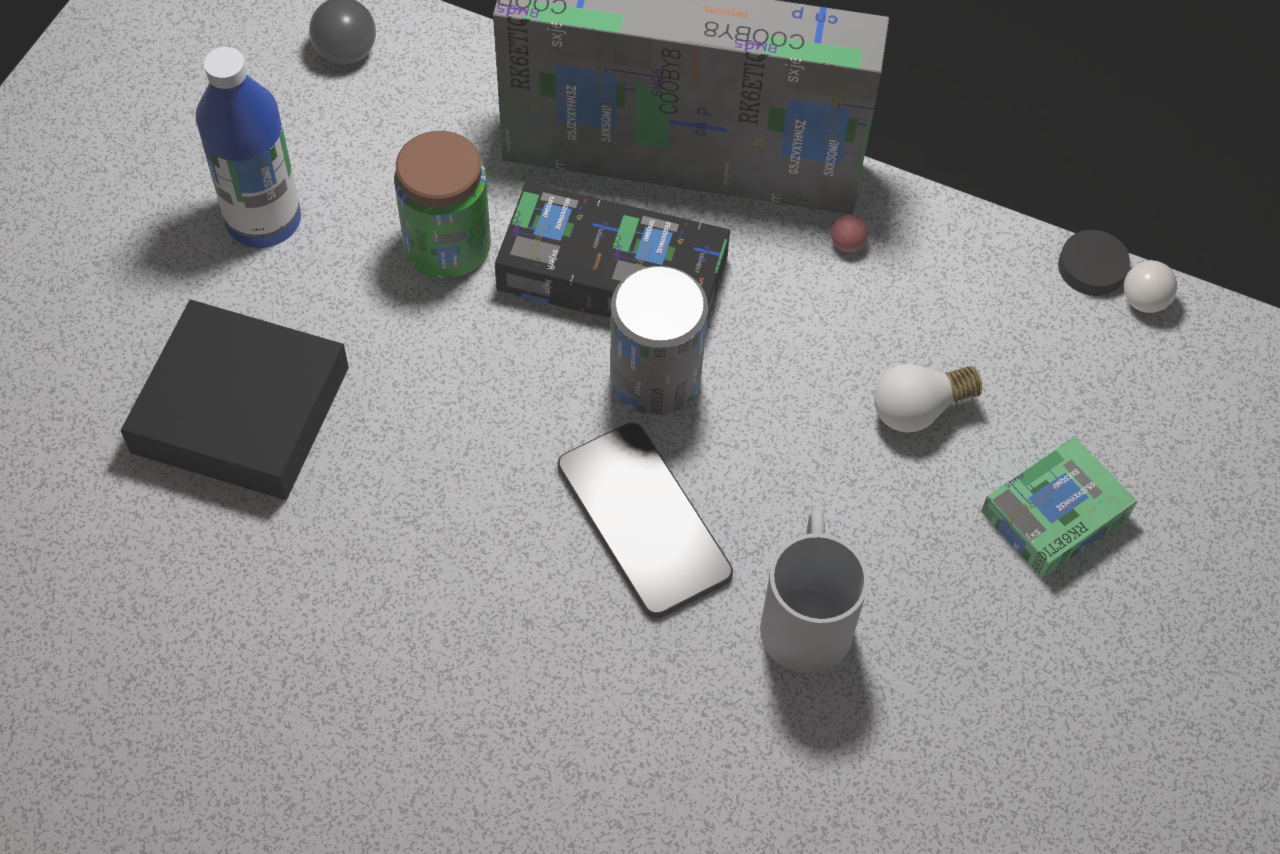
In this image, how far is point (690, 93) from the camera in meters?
1.531

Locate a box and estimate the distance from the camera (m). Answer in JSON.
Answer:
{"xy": [599, 249], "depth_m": 1.557}

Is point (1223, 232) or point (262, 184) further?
point (1223, 232)

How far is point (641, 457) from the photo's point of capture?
150.0 centimetres

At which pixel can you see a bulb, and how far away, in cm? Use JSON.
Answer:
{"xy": [921, 394], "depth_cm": 148.4}

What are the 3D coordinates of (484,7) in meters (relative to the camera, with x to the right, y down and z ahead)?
(-0.231, -0.622, 2.831)

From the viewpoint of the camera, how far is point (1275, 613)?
1454 mm

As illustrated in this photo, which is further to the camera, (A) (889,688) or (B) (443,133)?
(B) (443,133)

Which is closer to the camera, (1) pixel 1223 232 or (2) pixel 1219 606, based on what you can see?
(2) pixel 1219 606

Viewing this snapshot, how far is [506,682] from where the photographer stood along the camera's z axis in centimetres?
141.3

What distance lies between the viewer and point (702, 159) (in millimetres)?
1602

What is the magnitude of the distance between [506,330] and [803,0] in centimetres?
144.5

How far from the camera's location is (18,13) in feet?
9.207

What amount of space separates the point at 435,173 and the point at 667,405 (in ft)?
0.848

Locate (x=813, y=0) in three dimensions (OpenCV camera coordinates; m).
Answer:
(0.259, -0.637, 2.852)

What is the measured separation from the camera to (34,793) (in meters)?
1.363

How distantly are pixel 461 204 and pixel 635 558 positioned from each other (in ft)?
1.027

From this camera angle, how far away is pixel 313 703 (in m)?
1.402

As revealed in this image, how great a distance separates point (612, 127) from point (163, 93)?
41.1 centimetres
